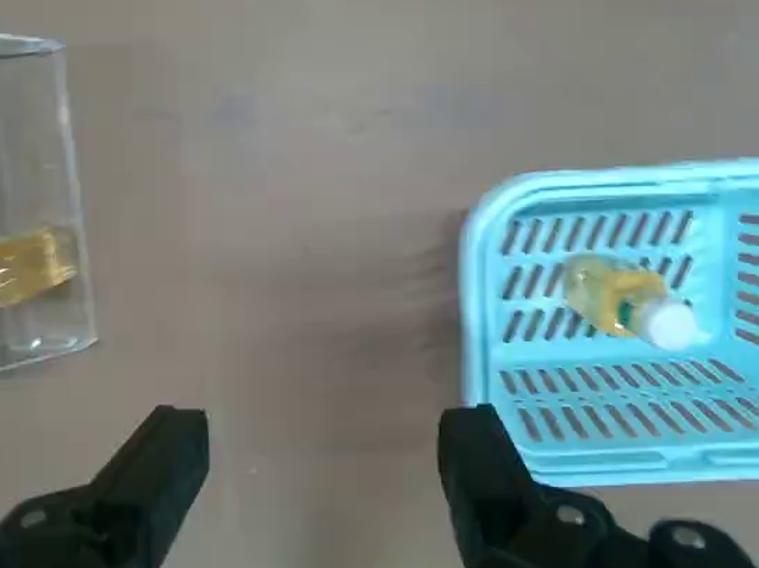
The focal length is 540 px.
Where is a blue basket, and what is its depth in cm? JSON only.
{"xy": [601, 409], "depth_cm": 47.4}
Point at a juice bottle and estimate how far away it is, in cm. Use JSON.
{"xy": [616, 295], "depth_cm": 45.7}
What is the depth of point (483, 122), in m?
0.543
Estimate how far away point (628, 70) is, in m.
0.533
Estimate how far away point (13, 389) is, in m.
0.595
